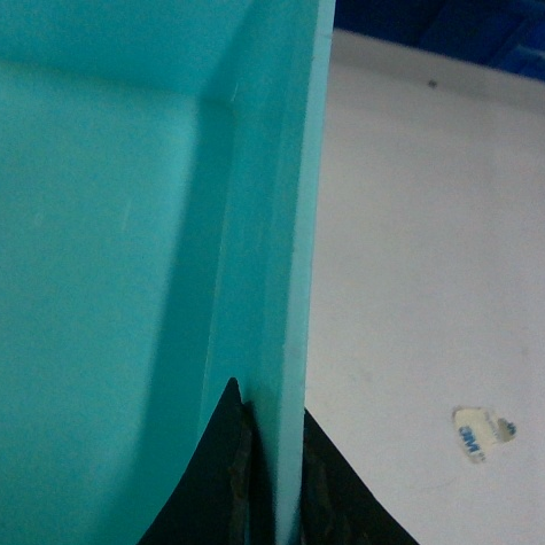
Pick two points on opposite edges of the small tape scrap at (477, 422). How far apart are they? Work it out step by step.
Real size ≈ 2.3 cm
Edges: (465, 407), (494, 444)
Size in the image = sqrt((494 - 465)^2 + (444 - 407)^2) = 47 px
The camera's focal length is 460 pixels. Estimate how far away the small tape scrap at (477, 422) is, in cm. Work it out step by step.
Depth = focal length * real size / size in the image = 460 * 2.3 / 47 = 22.5 cm
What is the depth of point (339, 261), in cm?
26.2
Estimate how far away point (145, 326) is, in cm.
17.5
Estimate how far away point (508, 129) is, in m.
0.334
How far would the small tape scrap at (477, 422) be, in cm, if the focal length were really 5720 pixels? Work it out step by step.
Depth = focal length * real size / size in the image = 5720 * 2.3 / 47 = 279.9 cm
